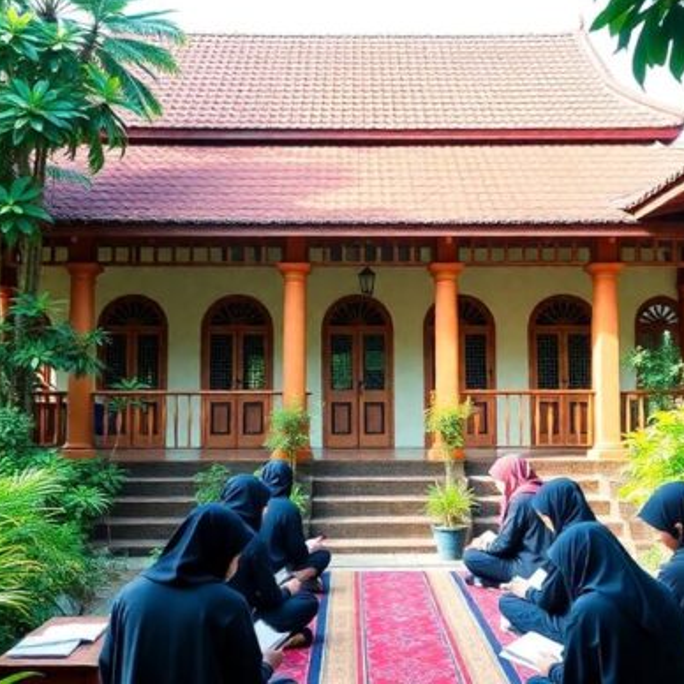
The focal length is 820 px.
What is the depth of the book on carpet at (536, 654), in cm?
437.1
